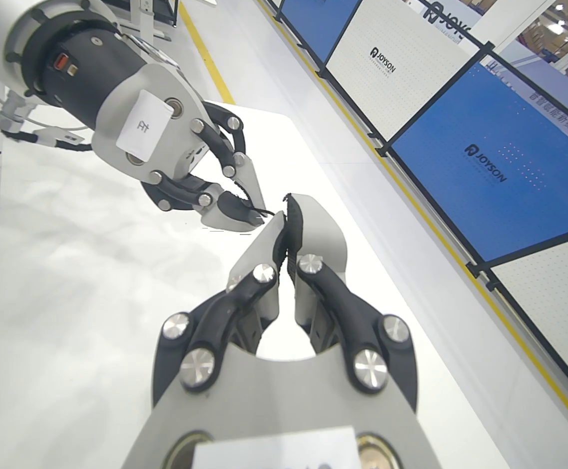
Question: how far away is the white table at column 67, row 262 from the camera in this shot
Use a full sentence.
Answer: Relative to the camera, the white table at column 67, row 262 sits at a depth of 27.5 cm.

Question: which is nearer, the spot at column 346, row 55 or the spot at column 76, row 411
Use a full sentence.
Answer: From the camera's viewpoint, the closer of the spot at column 346, row 55 and the spot at column 76, row 411 is the spot at column 76, row 411.

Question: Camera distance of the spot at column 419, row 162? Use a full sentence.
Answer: The spot at column 419, row 162 is at a depth of 209.8 cm.

